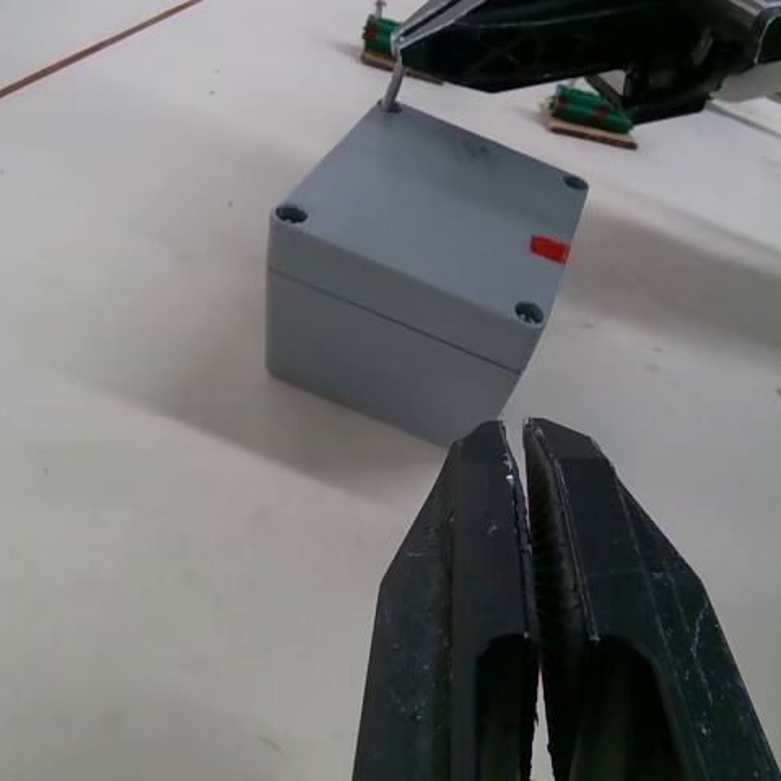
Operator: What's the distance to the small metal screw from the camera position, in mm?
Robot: 192 mm
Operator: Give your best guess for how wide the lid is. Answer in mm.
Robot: 69 mm
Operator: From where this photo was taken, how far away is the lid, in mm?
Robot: 170 mm
